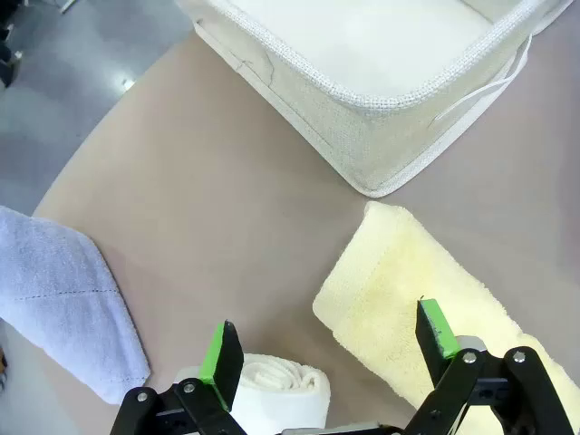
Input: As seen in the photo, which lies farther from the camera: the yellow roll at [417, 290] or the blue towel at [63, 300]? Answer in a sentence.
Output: In this photo, of the yellow roll at [417, 290] and the blue towel at [63, 300], the more distant one is the blue towel.
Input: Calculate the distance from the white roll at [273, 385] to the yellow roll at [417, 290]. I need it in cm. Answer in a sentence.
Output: The segment joining the white roll at [273, 385] and the yellow roll at [417, 290] has a length of 10.1 cm.
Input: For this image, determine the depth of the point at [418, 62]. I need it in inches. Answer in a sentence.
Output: The z-distance from the camera to the point at [418, 62] is 9.5 in.
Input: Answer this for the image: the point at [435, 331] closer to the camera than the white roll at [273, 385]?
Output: yes
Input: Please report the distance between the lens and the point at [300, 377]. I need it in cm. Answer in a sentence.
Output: The point at [300, 377] lies at roughly 19.6 cm from the camera.
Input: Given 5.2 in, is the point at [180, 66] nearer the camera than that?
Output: no
